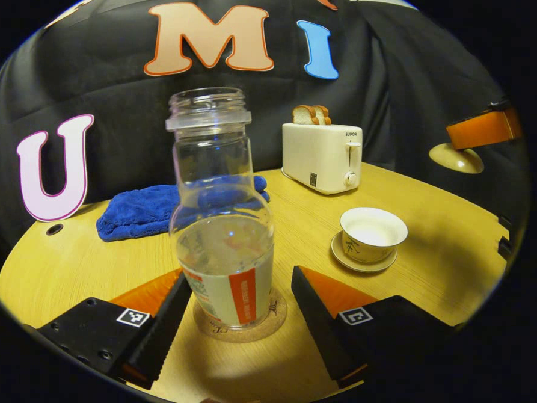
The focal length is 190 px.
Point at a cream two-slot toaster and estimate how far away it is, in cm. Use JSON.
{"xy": [320, 146], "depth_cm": 34.2}
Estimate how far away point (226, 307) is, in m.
0.10
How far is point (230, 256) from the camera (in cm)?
8.5
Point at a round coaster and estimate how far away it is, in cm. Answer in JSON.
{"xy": [221, 332], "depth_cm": 11.1}
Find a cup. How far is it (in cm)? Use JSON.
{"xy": [374, 233], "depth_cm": 18.4}
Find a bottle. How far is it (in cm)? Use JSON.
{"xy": [221, 224], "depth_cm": 8.4}
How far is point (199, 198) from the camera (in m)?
0.08
